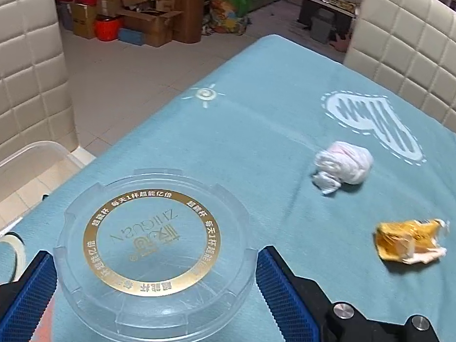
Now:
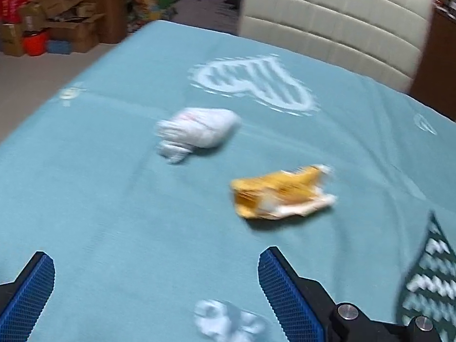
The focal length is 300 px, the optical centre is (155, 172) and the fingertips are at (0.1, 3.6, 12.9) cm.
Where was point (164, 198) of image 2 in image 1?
[319, 229]
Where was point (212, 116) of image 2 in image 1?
[361, 154]
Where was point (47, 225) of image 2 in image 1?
[202, 239]
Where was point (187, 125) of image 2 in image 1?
[344, 160]
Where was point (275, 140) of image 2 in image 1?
[398, 186]
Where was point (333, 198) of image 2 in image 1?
[444, 250]
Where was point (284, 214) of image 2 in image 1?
[415, 260]
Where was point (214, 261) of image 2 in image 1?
[362, 299]
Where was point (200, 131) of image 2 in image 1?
[352, 167]
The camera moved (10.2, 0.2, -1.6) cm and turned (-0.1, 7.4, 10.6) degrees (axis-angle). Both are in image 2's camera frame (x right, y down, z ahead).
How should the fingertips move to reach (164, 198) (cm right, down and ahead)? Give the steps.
Match in image 1: (319, 229)
Lens distortion: too large to triangulate
Estimated depth ≈ 24.2 cm
Right of the camera = (x - centre x) × depth / focal length = (164 - 155) × 24.2 / 300 = 0.7 cm
Down from the camera = (y - centre y) × depth / focal length = (198 - 172) × 24.2 / 300 = 2.1 cm
From the fingertips = (right, down, depth) - fingertips = (0.7, 2.1, 24.2) - (0.1, 3.6, 12.9) = (0.6, -1.5, 11.3) cm
Would the fingertips close on that exact spot? no
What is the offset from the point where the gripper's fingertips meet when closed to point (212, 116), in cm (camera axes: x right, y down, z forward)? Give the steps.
Match in image 1: (361, 154)
Lens distortion: too large to triangulate
Estimated depth ≈ 27.2 cm
Right of the camera ≈ 5.3 cm
Down from the camera ≈ -5.2 cm
From the fingertips = (right, down, depth) - fingertips = (5.3, -5.2, 27.2) - (0.1, 3.6, 12.9) = (5.2, -8.8, 14.3) cm
Would the fingertips close on that exact spot? no
